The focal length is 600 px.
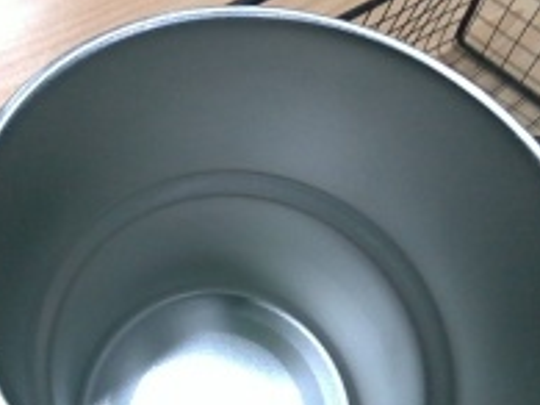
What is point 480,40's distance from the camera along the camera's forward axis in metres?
0.342

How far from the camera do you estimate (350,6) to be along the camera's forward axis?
0.347 m

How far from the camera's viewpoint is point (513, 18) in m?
0.359

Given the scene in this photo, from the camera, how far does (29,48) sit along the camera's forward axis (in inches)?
11.40

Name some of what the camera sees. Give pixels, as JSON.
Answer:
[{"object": "steel cup", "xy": [278, 262]}]

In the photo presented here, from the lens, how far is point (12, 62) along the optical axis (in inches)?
11.13
